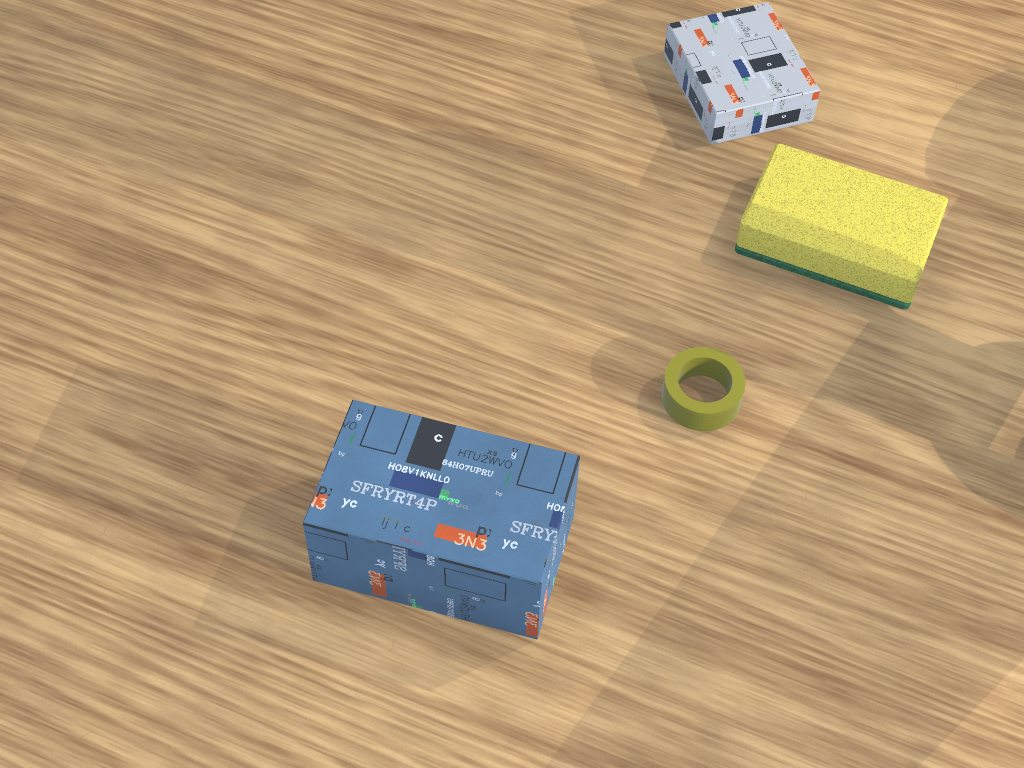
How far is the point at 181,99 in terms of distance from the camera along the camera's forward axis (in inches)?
42.96

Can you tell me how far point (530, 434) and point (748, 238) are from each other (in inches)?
7.56

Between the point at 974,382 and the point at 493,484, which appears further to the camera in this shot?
the point at 974,382

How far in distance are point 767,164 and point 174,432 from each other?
1.326 feet

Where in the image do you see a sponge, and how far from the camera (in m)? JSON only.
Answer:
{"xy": [840, 225], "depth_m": 1.000}

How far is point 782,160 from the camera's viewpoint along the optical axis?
40.52 inches

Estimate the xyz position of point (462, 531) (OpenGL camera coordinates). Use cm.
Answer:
(-2.5, -7.6, -83.4)

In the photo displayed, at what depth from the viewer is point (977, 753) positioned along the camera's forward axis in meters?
0.842

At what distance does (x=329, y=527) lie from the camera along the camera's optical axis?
83.4 cm

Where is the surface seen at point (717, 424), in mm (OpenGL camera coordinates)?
(120, -24, -946)

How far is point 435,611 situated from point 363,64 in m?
0.419

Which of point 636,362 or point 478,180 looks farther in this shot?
point 478,180

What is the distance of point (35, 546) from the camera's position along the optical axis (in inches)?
35.38

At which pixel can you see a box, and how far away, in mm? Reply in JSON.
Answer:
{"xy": [442, 518], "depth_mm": 838}

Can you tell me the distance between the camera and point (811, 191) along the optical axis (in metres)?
1.015

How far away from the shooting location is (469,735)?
84.2 centimetres

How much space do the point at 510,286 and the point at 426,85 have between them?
181 mm

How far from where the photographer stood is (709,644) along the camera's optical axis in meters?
0.873

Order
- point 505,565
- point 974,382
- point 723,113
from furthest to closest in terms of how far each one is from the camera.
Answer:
point 723,113 > point 974,382 > point 505,565
